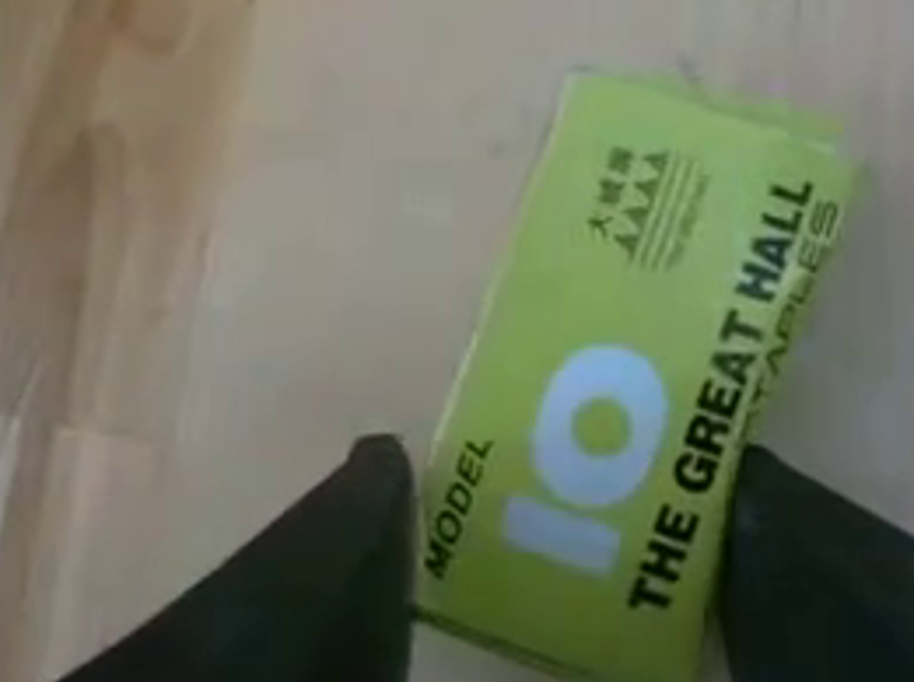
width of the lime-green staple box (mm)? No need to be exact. 25 millimetres
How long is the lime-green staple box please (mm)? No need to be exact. 51 millimetres
